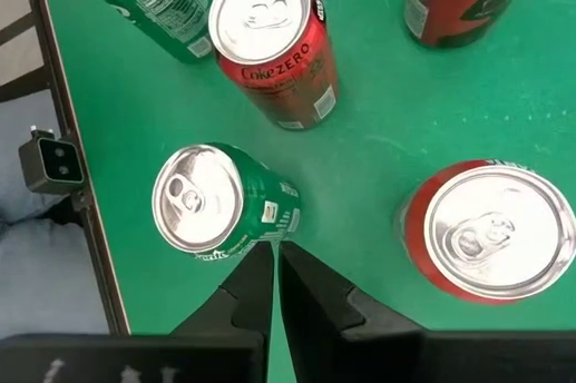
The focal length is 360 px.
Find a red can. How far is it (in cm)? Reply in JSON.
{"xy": [487, 227], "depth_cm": 14.8}
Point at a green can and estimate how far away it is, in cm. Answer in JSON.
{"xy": [221, 206], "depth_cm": 18.4}
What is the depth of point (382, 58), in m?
0.281
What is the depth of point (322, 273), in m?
0.081
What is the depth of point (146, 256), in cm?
34.0
